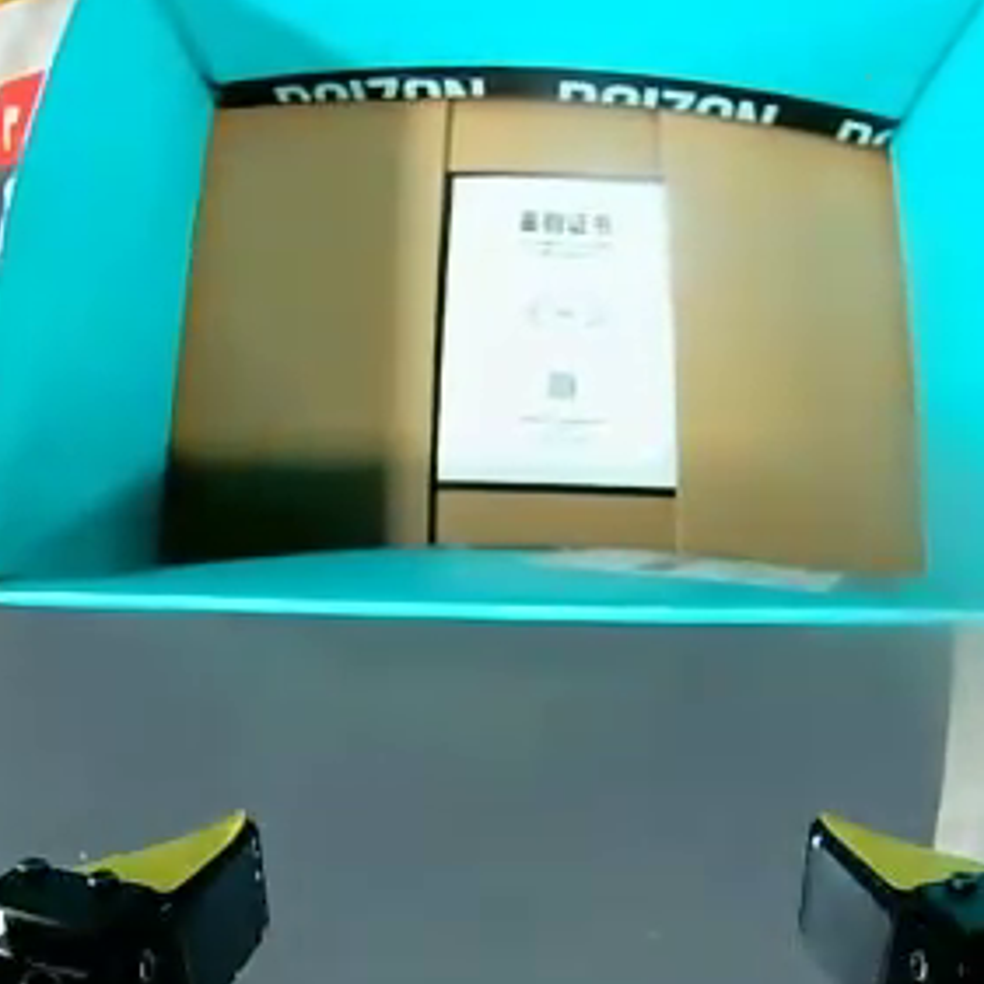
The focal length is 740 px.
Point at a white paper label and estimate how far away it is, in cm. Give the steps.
Location: (555, 267)
Edges: (443, 328), (671, 335)
Span in pixels = sqrt((671 - 443)^2 + (335 - 328)^2) = 228 px
True span: about 11.2 cm
Depth = focal length * true span / span in pixels = 740 * 11.2 / 228 = 36.4 cm
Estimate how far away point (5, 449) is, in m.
0.21
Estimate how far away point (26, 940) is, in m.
0.06
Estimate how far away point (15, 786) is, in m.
0.35
